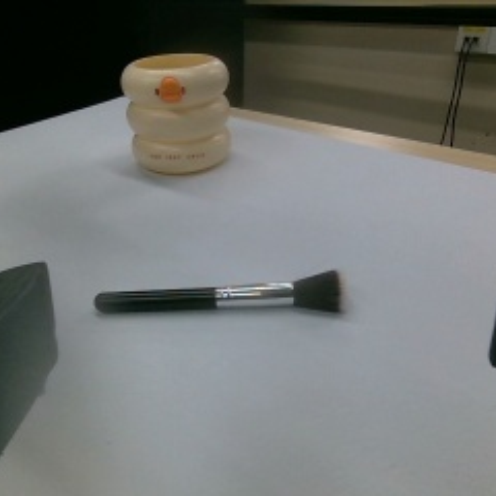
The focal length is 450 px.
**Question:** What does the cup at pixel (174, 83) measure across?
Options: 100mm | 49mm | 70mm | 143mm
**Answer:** 100mm

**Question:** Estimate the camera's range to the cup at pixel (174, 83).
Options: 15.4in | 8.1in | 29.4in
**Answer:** 15.4in

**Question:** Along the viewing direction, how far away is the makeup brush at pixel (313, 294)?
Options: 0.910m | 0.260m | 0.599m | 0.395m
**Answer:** 0.260m

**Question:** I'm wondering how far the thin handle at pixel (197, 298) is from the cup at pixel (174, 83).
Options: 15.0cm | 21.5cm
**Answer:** 21.5cm

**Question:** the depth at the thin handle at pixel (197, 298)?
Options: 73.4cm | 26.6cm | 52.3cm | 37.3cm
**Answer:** 26.6cm

